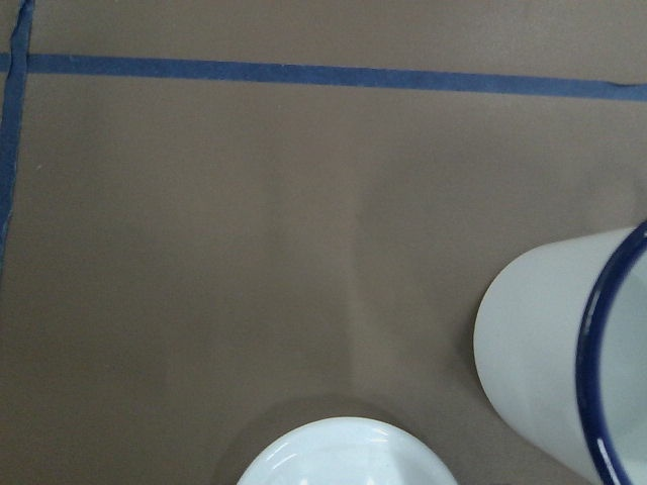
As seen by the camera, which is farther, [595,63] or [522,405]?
[595,63]

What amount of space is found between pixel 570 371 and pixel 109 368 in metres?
0.18

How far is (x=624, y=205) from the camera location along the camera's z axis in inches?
9.04

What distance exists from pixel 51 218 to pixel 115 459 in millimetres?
112

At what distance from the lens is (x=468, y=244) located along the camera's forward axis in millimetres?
224

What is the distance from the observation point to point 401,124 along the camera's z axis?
228 mm

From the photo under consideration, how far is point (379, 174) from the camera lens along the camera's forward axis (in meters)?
0.23

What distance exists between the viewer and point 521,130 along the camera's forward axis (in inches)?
9.08

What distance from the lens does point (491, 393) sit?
20.6 cm

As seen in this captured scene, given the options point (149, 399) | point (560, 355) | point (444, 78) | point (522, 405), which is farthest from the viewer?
point (444, 78)

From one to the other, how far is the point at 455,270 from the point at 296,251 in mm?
76

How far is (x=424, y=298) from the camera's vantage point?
22.1cm

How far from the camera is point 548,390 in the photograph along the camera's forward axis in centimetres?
15.3

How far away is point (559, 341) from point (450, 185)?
10.0 cm

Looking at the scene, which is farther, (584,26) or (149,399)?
(584,26)

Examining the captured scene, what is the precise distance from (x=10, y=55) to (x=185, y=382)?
0.17 metres

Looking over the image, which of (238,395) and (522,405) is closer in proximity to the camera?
(522,405)

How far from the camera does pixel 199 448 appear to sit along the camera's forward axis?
0.21 metres

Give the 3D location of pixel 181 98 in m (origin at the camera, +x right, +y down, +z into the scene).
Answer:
(-0.068, -0.070, 0.223)

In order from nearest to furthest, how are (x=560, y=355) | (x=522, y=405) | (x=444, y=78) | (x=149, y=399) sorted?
(x=560, y=355) → (x=522, y=405) → (x=149, y=399) → (x=444, y=78)

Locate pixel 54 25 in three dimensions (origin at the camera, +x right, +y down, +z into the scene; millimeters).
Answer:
(-129, -105, 223)

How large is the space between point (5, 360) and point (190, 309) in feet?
0.27

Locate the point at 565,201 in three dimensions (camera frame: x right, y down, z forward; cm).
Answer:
(11.7, -2.1, 22.9)
